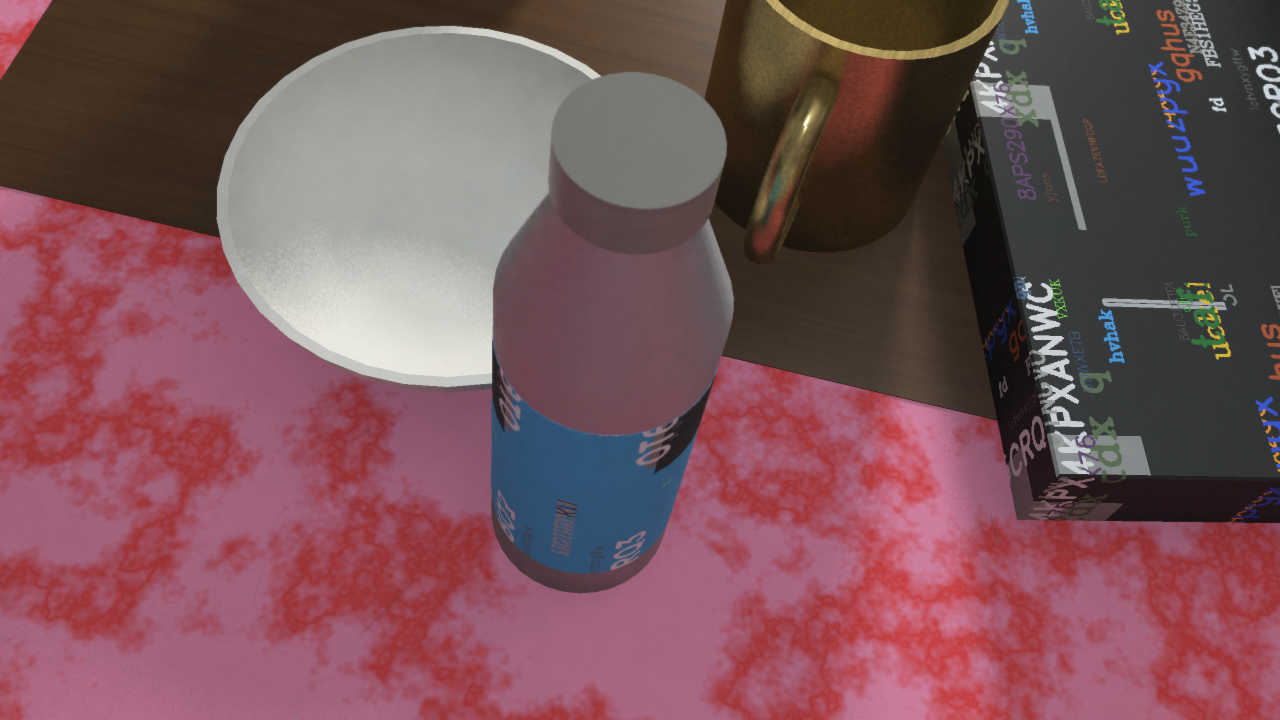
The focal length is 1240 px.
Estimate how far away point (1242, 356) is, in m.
0.359
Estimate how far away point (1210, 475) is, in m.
0.338
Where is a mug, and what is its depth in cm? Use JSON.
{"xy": [859, 104], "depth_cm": 34.0}
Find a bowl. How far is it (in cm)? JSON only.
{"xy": [393, 197], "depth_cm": 38.8}
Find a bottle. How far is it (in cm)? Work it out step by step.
Pixel: (607, 333)
Opposite edges: (492, 331), (728, 333)
Span in the image = √((728 − 492)² + (333 − 331)²) = 236 px
True span ≈ 4.7 cm
Depth = focal length × true span / span in the image = 1240 × 4.7 / 236 = 24.7 cm
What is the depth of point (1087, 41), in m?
0.418
